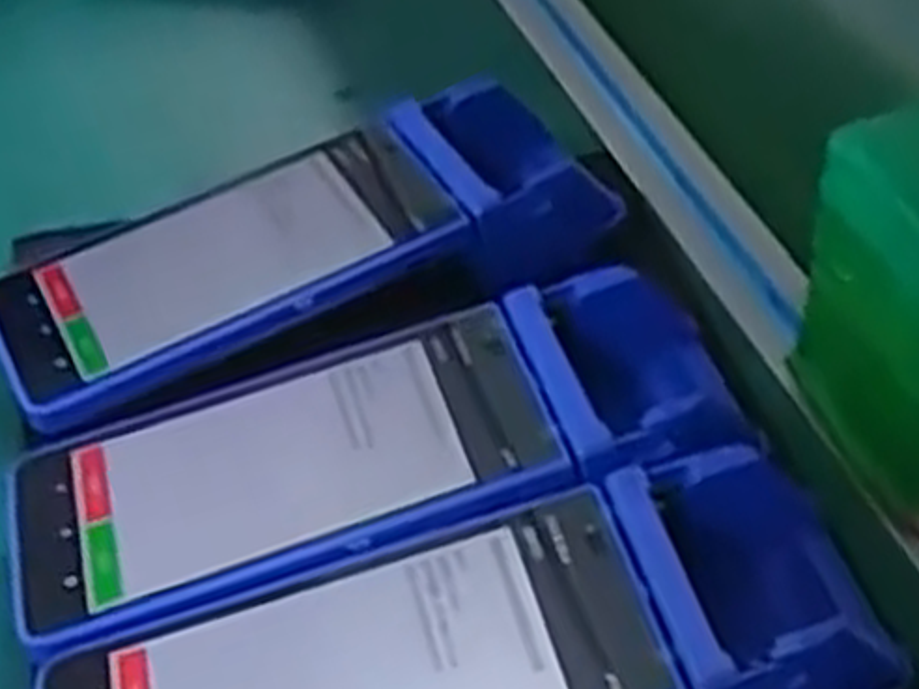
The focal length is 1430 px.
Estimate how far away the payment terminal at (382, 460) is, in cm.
44.9
